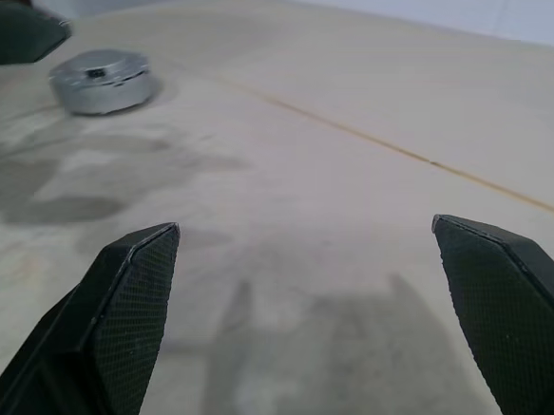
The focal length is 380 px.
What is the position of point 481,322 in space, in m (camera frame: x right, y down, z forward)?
(0.044, 0.025, 0.080)

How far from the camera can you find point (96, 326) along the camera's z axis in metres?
0.060

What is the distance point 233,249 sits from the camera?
22.0cm

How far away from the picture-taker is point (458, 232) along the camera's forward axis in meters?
0.092

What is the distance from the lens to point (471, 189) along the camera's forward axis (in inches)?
10.25

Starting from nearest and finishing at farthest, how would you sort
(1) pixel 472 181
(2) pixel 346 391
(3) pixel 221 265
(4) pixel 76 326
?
(4) pixel 76 326 < (2) pixel 346 391 < (3) pixel 221 265 < (1) pixel 472 181

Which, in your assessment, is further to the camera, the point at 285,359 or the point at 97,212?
the point at 97,212

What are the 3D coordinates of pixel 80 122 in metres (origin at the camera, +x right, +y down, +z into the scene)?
(-0.185, -0.080, 0.346)

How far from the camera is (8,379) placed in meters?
0.054

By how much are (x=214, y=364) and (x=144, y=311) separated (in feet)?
0.317

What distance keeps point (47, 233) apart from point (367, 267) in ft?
0.637

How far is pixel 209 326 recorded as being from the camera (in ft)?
0.585

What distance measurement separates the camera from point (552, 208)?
242 mm

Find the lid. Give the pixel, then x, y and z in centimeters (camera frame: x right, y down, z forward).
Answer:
[103, 77], at (-16.1, -12.1, 34.1)

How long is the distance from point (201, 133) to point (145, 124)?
0.057 m

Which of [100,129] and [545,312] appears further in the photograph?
[100,129]

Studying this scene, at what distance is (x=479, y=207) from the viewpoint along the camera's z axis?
244 millimetres
